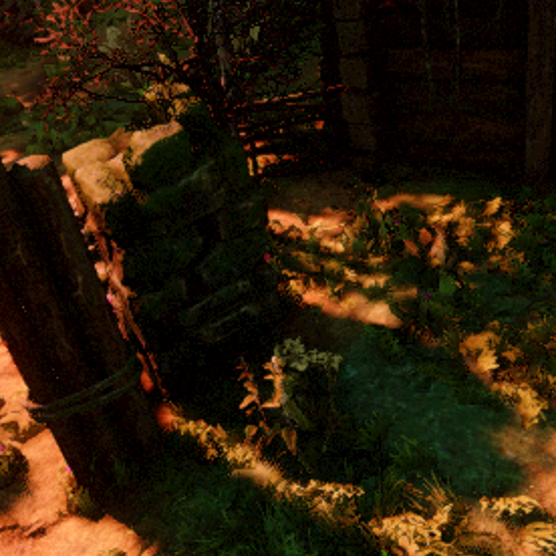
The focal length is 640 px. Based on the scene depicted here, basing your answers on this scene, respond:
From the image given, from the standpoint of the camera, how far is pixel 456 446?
4.26m

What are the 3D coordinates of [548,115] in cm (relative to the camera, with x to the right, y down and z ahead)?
(253, -155, 595)

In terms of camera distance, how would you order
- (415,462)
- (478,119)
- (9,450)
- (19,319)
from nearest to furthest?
(19,319)
(415,462)
(9,450)
(478,119)

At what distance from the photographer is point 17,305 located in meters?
3.60

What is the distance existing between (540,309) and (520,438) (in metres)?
1.14

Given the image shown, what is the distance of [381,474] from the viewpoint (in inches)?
164

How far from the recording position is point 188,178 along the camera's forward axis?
13.3 ft

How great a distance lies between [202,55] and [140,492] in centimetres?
320

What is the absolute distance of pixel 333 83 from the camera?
689 cm

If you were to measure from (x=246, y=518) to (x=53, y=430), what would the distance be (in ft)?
4.26

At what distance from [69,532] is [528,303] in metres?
3.66

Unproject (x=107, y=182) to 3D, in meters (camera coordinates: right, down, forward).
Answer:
(-1.11, -0.65, 4.11)

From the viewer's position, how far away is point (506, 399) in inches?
178

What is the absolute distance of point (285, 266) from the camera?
236 inches

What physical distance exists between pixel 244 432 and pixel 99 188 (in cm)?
196

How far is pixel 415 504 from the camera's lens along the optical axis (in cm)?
391

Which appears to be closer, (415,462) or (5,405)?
(415,462)

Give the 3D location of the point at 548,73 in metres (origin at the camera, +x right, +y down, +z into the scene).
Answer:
(2.44, -1.87, 5.67)

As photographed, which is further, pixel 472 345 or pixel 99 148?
pixel 472 345

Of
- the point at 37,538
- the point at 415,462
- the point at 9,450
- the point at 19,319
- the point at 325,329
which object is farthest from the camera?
the point at 325,329

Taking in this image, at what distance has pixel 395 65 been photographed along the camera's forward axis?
6.40 m

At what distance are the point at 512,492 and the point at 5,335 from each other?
3.02 metres

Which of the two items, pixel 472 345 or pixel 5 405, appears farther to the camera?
pixel 5 405
